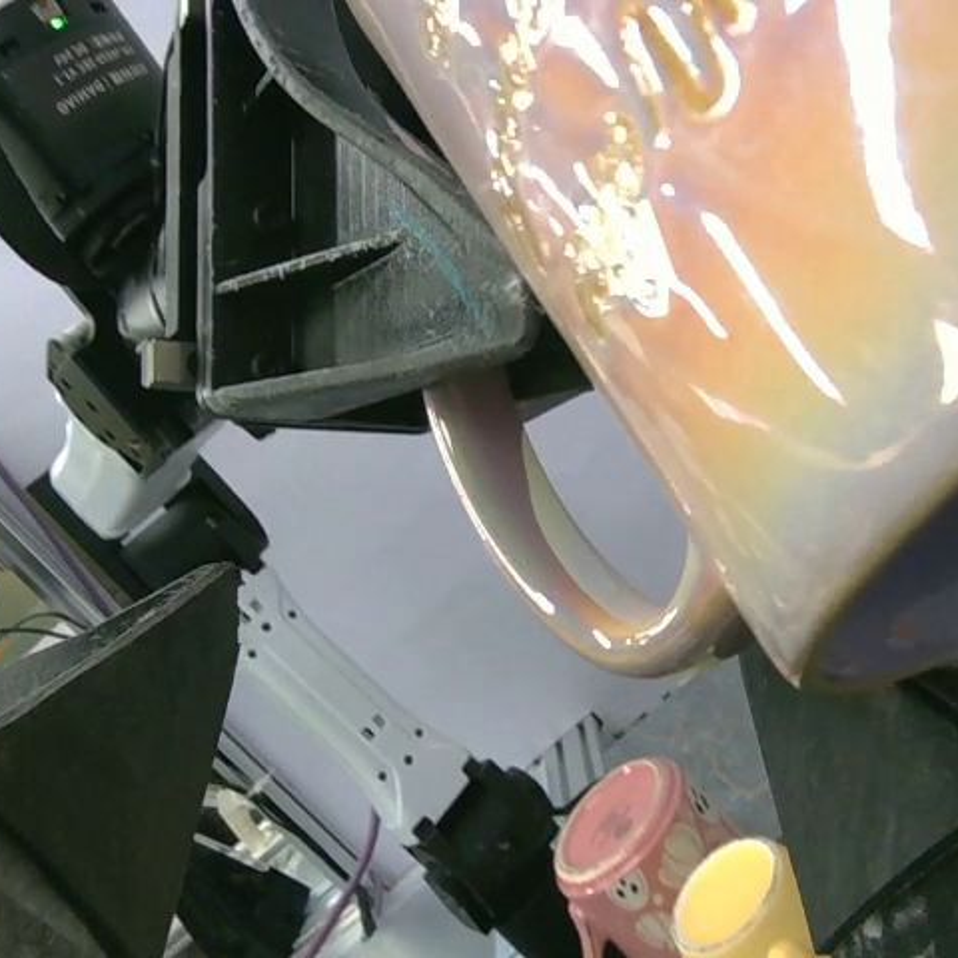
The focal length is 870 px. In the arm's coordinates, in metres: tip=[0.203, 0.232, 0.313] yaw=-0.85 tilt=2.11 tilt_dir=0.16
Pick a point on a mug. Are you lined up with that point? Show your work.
Mug: at (643, 829)
Where the gripper would land, going straight down: (485, 578)
Offset right in the picture ≈ -0.067 m, after correcting for the viewing angle (in raw pixels, the point is right of the landing spot)
Offset up in the picture ≈ 0.240 m, after correcting for the viewing angle (in raw pixels, the point is below the landing spot)
Picture right, in the arm's axes = (cos(yaw), sin(yaw)) = (cos(-0.85), sin(-0.85)) = (0.660, -0.751)
Picture up, in the arm's axes = (-sin(yaw), cos(yaw)) = (0.751, 0.660)
Move = offset right × picture right + offset up × picture up = -0.067 × (0.660, -0.751) + 0.240 × (0.751, 0.660) = (0.136, 0.209) m
New position = tip + move = (0.203, 0.232) + (0.136, 0.209) = (0.339, 0.441) m
Length of the move = √(0.136² + 0.209²) = 0.249 m
Lined up (within 0.02 m)? 0.249 ≥ 0.02, so no
